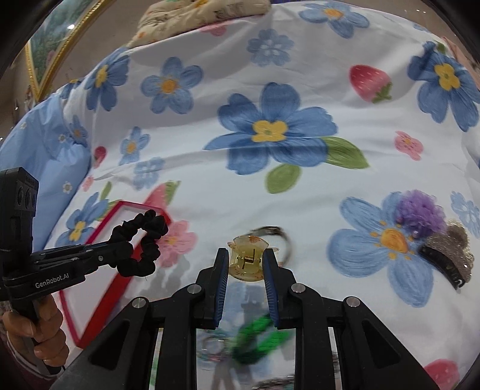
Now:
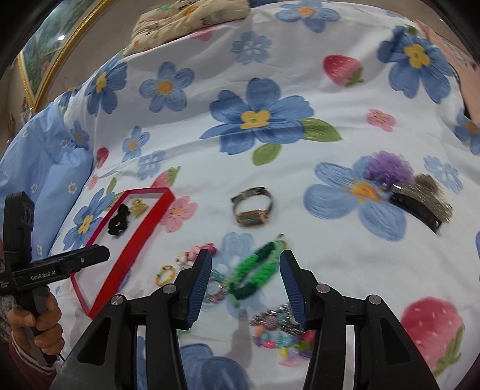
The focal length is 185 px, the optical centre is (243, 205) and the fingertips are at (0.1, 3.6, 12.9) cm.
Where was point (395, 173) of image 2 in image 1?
[429, 222]
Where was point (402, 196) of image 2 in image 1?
[433, 251]
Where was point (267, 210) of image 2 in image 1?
[283, 259]
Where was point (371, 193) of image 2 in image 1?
[401, 243]
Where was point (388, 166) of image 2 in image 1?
[422, 212]
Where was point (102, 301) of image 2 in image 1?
[93, 330]
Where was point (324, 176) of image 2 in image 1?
[351, 216]
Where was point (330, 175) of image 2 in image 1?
[358, 216]
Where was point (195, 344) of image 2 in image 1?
out of view
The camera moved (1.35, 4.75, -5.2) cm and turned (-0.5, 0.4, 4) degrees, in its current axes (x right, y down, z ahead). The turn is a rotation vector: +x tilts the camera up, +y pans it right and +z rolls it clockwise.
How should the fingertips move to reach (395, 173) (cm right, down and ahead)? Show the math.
Same point in image 1: (429, 222)
Lens distortion: too large to triangulate
Depth by eye ≈ 19.0 cm
Right of the camera ≈ 21.1 cm
Down from the camera ≈ -4.5 cm
Offset = (right, down, depth) - fingertips = (21.1, -4.5, 19.0) - (0.1, 3.6, 12.9) = (21.0, -8.1, 6.1) cm
Between the fingers? no
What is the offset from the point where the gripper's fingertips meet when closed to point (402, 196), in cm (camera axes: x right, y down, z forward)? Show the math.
Same point in image 1: (433, 251)
Lens distortion: too large to triangulate
Depth by eye ≈ 17.3 cm
Right of the camera ≈ 20.5 cm
Down from the camera ≈ -1.2 cm
Offset = (right, down, depth) - fingertips = (20.5, -1.2, 17.3) - (0.1, 3.6, 12.9) = (20.4, -4.8, 4.4) cm
Between the fingers? no
